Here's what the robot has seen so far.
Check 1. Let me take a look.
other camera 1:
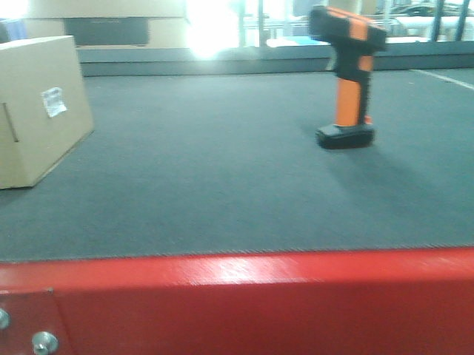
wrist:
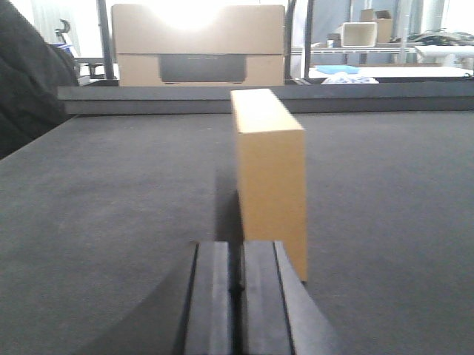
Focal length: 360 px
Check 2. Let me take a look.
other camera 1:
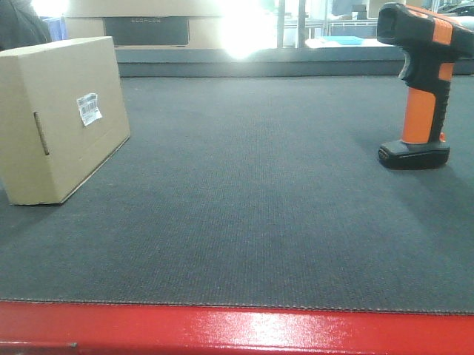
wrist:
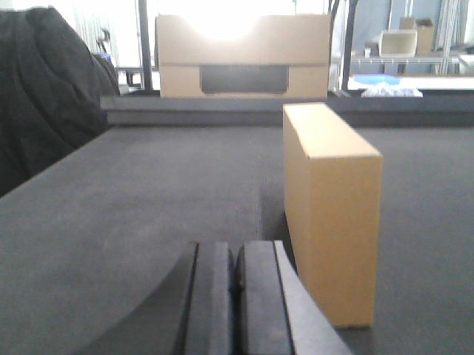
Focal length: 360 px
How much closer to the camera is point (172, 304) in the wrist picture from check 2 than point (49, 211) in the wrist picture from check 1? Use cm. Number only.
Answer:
40.3
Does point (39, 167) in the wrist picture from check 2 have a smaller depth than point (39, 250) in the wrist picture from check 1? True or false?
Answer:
False.
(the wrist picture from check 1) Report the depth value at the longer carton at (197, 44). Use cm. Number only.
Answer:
99.9
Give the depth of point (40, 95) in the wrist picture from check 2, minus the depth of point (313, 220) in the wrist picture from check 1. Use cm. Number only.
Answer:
64.2
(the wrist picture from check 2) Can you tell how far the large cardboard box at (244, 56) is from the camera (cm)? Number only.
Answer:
98.8
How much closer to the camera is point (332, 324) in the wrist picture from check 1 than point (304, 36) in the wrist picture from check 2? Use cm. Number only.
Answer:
67.7
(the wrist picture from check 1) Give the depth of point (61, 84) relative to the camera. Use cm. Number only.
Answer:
118.2
